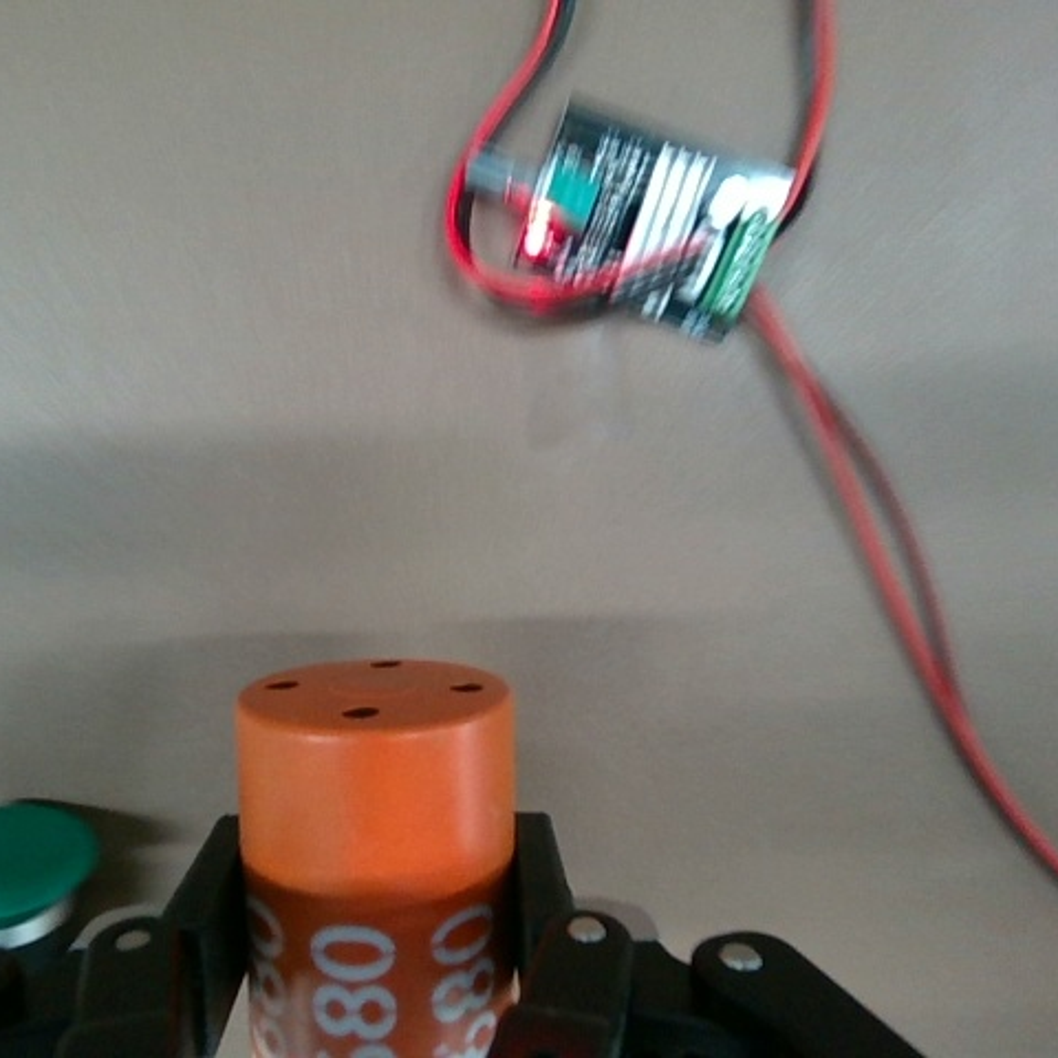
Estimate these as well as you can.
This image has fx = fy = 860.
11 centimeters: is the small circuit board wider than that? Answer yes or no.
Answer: no
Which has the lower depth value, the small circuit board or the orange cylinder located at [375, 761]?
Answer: the orange cylinder
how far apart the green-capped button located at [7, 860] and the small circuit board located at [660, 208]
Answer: 20.2 centimeters
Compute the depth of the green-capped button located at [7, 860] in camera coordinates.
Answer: 19.3 centimeters
